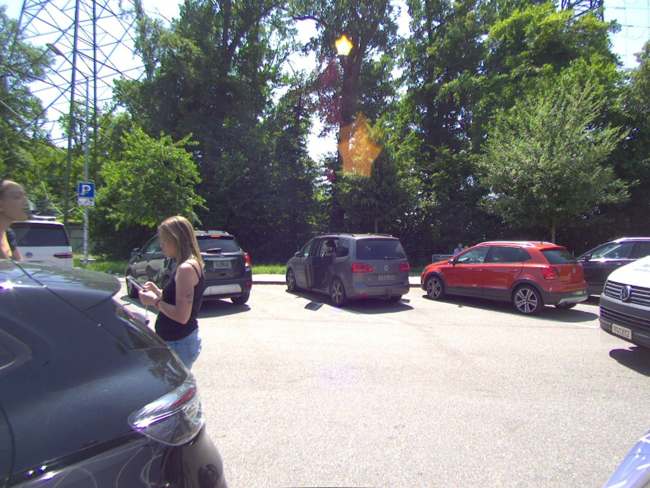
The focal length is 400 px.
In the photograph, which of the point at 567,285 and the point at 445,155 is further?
the point at 445,155

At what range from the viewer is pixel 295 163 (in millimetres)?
28579

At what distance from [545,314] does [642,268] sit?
3.46 meters

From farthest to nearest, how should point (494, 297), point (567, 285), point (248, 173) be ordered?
point (248, 173), point (494, 297), point (567, 285)

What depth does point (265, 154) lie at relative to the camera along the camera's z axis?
28.6 meters

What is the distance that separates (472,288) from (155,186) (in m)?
14.5

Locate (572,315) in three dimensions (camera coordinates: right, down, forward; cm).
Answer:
(499, 138, 808)

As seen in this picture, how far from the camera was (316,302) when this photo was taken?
9.62 m

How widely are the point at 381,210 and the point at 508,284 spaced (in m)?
10.1

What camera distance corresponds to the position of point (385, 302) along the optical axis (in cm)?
954

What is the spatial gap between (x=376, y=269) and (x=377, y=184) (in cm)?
1004

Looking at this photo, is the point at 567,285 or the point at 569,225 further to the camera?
the point at 569,225

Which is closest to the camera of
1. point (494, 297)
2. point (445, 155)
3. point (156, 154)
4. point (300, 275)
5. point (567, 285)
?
point (567, 285)

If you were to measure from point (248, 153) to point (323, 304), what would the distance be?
2190 cm

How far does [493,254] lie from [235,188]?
20.5 metres

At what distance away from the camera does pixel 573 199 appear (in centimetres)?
1622

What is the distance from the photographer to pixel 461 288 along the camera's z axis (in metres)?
9.59

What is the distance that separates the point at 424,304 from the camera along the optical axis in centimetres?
929

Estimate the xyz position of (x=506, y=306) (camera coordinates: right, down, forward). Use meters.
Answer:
(4.15, 1.36, 9.17)

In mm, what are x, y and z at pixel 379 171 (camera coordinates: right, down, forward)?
(2491, -3203, 18324)

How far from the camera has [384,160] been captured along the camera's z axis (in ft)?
58.5

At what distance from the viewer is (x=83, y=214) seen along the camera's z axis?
119 feet

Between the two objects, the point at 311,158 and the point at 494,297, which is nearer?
the point at 494,297
